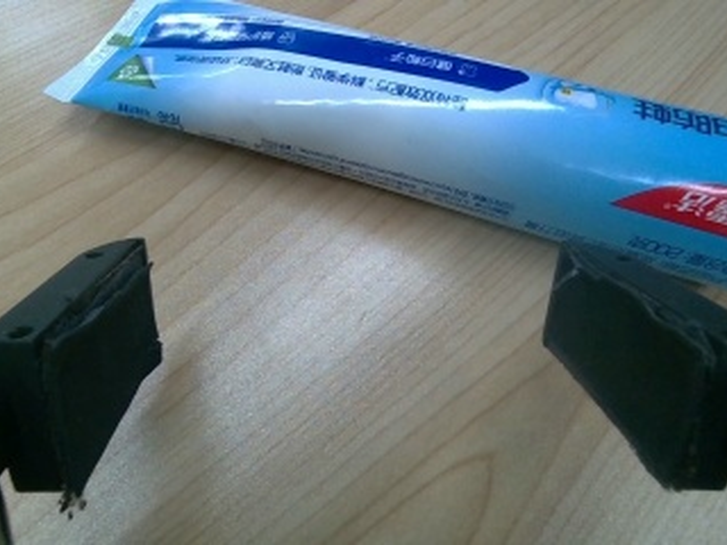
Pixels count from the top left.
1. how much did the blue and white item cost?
can't tell from the photo
2. Which one is closer to the lens, the point at x=287, y=482 or the point at x=89, y=94, in this image? Format: JSON
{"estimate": "point at x=287, y=482"}
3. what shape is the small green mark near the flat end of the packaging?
a triangle
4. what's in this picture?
a blue and white tube with a red patch and printed writing lies on a light wood-look surface, with two black gripper fingers in front of it.
